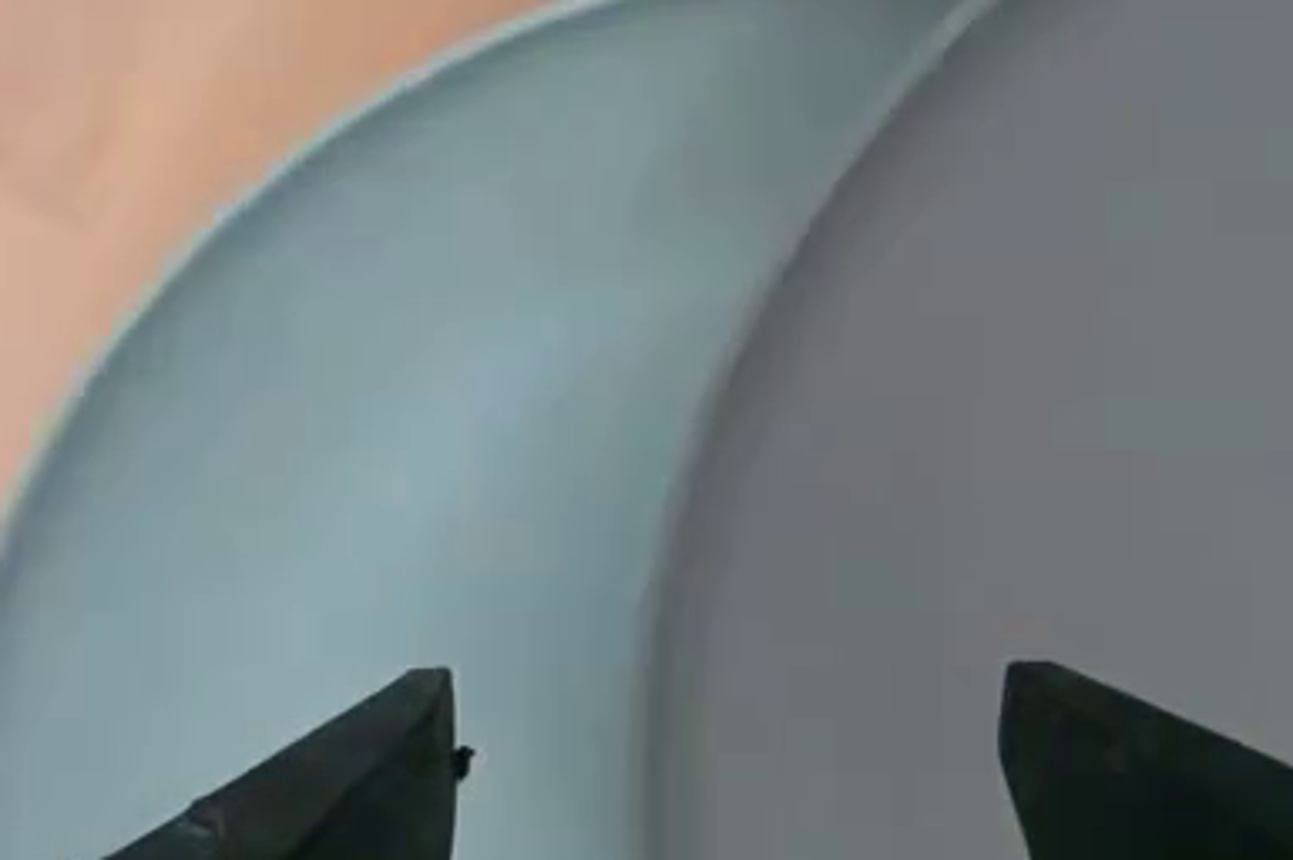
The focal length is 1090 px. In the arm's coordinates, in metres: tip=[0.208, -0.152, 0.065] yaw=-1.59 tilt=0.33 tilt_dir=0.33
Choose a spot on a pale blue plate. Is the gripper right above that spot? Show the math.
Pale blue plate: pixel (320, 485)
Going straight down, the gripper lands at: (742, 642)
Gap right in the picture ≈ -0.072 m
Gap up in the picture ≈ 0.024 m
Picture right, in the arm's axes = (cos(yaw), sin(yaw)) = (cos(-1.59), sin(-1.59)) = (-0.019, -1.000)
Picture up, in the arm's axes = (-sin(yaw), cos(yaw)) = (1.000, -0.019)
Move = gap right × picture right + gap up × picture up = -0.072 × (-0.019, -1.000) + 0.024 × (1.000, -0.019) = (0.025, 0.072) m
New position = tip + move = (0.208, -0.152) + (0.025, 0.072) = (0.233, -0.080) m
Distance to move = √(0.025² + 0.072²) = 0.076 m
Lined up (within 0.02 m)? 0.076 ≥ 0.02, so no
